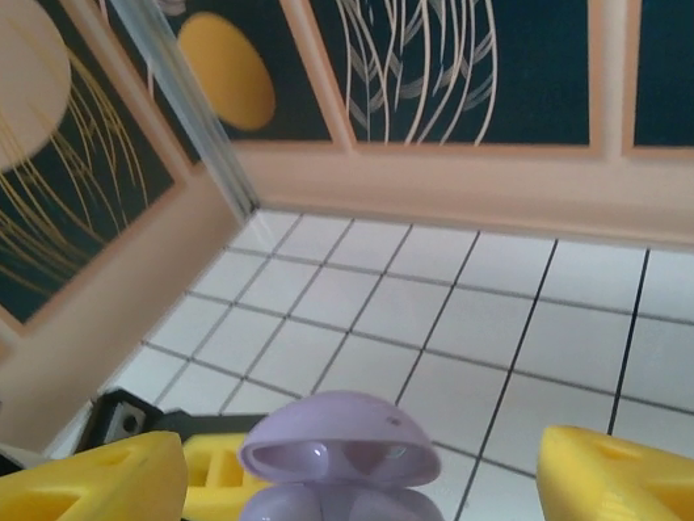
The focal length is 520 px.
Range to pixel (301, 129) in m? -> 0.778 m
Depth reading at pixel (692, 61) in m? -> 0.465 m
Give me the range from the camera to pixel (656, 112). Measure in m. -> 0.511 m
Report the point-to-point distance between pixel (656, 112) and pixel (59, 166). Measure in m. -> 0.716 m
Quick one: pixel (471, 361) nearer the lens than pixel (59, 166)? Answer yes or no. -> Yes
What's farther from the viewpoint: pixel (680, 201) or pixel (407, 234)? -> Pixel (407, 234)
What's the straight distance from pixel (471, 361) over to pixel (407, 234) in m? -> 0.240 m
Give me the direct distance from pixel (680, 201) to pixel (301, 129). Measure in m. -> 0.502 m
